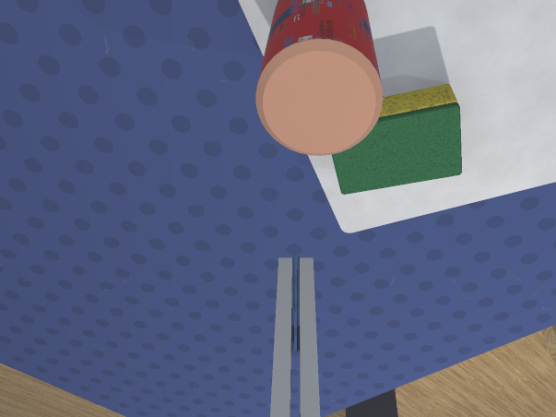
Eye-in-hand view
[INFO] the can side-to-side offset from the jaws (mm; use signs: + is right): 11
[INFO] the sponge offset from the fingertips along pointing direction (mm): 210
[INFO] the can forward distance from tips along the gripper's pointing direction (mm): 115
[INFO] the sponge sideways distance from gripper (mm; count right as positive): 82
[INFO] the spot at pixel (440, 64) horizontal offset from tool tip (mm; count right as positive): 106
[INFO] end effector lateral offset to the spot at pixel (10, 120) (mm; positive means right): -242
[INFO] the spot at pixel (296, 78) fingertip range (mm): 118
